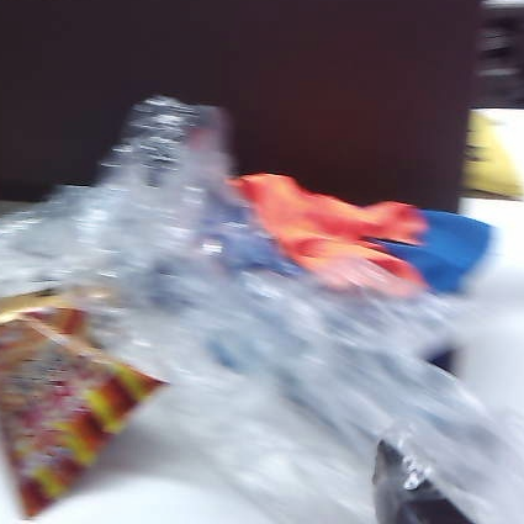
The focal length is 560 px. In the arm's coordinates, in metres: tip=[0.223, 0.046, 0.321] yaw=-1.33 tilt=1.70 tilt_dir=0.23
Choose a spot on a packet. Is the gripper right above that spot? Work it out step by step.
Packet: pixel (58, 406)
Going straight down, the gripper lands: below the picture
Gap right in the picture ≈ -0.132 m
Gap up in the picture ≈ 0.292 m
Picture right, in the arm's axes = (cos(yaw), sin(yaw)) = (cos(-1.33), sin(-1.33)) = (0.238, -0.971)
Picture up, in the arm's axes = (-sin(yaw), cos(yaw)) = (0.971, 0.238)
Move = gap right · picture right + gap up · picture up = -0.132 · (0.238, -0.971) + 0.292 · (0.971, 0.238) = (0.252, 0.198) m
New position = tip + move = (0.223, 0.046) + (0.252, 0.198) = (0.475, 0.244) m
Length of the move = √(0.252² + 0.198²) = 0.320 m
Lined up (within 0.02 m)? 0.320 ≥ 0.02, so no
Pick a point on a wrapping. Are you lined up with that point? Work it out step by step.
Wrapping: pixel (212, 266)
Going straight down, the gripper lands: below the picture
Gap right in the picture ≈ 0.000 m
Gap up in the picture ≈ 0.347 m
Picture right, in the arm's axes = (cos(yaw), sin(yaw)) = (cos(-1.33), sin(-1.33)) = (0.238, -0.971)
Picture up, in the arm's axes = (-sin(yaw), cos(yaw)) = (0.971, 0.238)
Move = gap right · picture right + gap up · picture up = 0.000 · (0.238, -0.971) + 0.347 · (0.971, 0.238) = (0.337, 0.083) m
New position = tip + move = (0.223, 0.046) + (0.337, 0.083) = (0.560, 0.129) m
Length of the move = √(0.337² + 0.083²) = 0.347 m
Lined up (within 0.02 m)? 0.347 ≥ 0.02, so no
